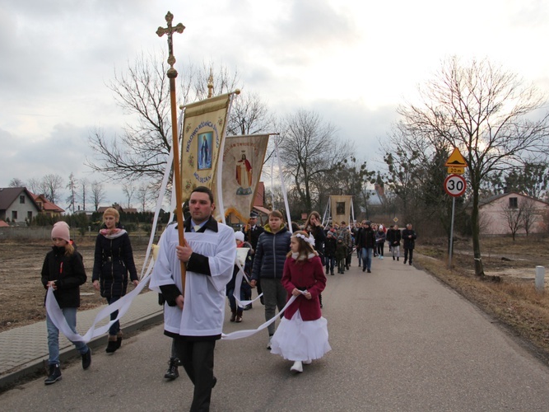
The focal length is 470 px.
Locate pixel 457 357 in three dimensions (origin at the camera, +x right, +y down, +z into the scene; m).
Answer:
(2.27, 1.87, 5.83)

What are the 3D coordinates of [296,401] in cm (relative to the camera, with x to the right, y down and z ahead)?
(21, 185, 448)

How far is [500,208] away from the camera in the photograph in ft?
234

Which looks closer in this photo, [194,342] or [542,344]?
[194,342]

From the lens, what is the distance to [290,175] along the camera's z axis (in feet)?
167

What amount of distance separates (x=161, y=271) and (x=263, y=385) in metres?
1.92

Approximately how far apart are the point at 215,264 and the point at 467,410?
2.59 m

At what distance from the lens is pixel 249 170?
8.35 m

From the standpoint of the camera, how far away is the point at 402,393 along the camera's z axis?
4.61m

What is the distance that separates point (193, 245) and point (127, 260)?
2836 millimetres

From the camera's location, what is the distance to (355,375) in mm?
5208

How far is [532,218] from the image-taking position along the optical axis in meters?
61.1

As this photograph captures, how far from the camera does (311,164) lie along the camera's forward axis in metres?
51.0

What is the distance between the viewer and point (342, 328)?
7.62 m

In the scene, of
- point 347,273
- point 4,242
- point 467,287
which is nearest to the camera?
point 467,287

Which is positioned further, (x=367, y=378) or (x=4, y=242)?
(x=4, y=242)

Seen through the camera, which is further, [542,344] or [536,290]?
[536,290]

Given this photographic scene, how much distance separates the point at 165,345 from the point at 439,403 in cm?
392

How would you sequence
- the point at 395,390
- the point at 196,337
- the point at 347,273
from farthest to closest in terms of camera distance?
the point at 347,273 > the point at 395,390 > the point at 196,337

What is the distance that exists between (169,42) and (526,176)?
15.5 m

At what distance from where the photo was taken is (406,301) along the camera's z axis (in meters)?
10.3

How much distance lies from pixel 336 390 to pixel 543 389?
2.06 metres

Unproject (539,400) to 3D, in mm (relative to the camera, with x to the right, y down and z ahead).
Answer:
(2466, 1811, 4357)
